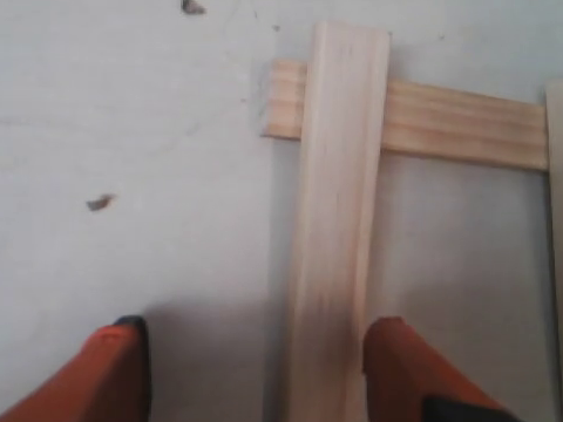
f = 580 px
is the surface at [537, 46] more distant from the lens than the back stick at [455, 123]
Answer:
Yes
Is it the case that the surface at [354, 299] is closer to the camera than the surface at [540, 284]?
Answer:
Yes
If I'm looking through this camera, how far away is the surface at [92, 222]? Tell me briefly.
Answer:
The scene depth at the surface at [92, 222] is 12.7cm.
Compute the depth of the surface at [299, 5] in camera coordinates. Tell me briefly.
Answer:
The scene depth at the surface at [299, 5] is 14.9cm.
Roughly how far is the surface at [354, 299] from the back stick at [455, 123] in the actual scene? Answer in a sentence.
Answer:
The back stick at [455, 123] lies at a distance from the surface at [354, 299] of about 5.7cm.
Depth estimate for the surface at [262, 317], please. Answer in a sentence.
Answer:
The z-distance from the camera to the surface at [262, 317] is 14.4cm.
